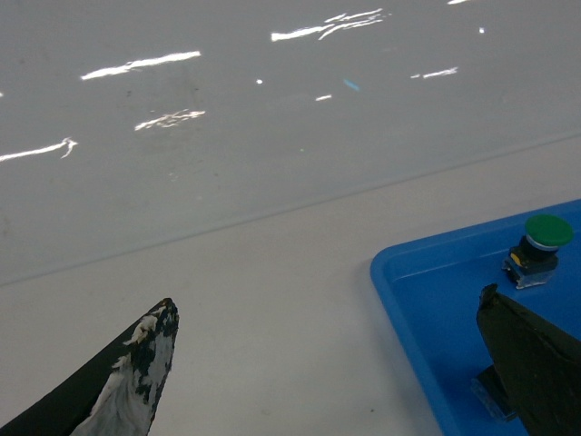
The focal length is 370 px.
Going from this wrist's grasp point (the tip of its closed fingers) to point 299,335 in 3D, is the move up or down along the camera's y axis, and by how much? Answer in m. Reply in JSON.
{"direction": "down", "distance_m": 0.086}

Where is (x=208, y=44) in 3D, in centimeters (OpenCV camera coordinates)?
(-10.5, -21.1, 41.9)

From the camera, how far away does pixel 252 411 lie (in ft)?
1.073

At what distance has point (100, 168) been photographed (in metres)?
0.446

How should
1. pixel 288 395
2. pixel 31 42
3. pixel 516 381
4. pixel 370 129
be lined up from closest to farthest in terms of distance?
pixel 516 381
pixel 288 395
pixel 31 42
pixel 370 129

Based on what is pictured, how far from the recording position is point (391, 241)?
44.4 centimetres

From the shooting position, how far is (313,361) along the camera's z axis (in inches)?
13.79

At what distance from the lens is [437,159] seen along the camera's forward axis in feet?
1.744

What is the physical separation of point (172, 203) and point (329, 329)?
0.261 m

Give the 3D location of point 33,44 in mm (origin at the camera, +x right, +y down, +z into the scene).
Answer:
(-281, -194, 386)

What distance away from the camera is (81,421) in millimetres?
63

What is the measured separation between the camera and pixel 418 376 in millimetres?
297

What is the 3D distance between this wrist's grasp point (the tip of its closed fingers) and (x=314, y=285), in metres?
0.314

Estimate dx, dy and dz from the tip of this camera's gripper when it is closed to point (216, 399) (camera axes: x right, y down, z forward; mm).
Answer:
(-85, 135, 237)

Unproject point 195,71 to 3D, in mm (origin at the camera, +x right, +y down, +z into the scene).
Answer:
(-122, -184, 428)

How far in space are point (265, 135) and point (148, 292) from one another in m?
0.240

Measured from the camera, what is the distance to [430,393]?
28.6 cm

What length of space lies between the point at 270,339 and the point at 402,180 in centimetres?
29.9

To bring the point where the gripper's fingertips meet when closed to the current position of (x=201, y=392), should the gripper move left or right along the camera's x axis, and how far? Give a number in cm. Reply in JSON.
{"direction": "left", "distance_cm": 10.0}

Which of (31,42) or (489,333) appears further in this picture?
(31,42)

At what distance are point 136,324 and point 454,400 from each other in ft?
0.998

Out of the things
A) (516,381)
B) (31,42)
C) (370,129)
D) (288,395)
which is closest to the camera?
(516,381)

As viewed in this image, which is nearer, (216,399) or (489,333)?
(489,333)

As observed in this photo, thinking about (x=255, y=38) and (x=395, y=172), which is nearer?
(x=255, y=38)

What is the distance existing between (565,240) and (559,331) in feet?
0.975

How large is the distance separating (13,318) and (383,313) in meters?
0.424

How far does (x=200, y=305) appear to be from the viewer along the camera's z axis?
41.1cm
